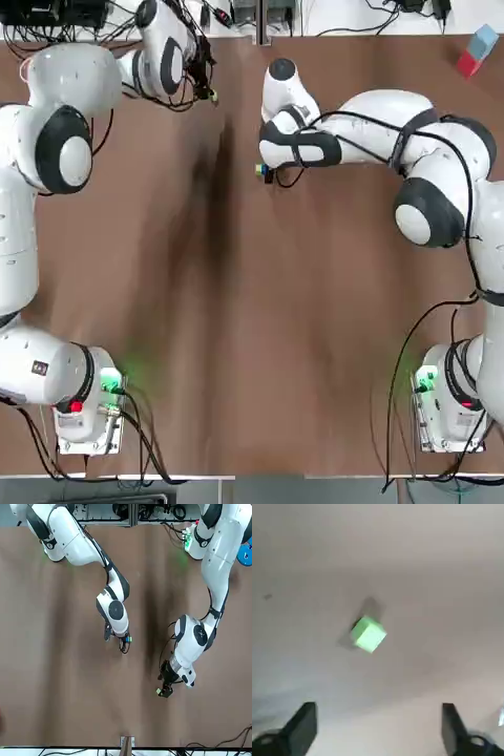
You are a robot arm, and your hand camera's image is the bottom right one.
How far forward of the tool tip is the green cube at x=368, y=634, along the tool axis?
Around 0.055 m
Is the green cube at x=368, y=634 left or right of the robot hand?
Left
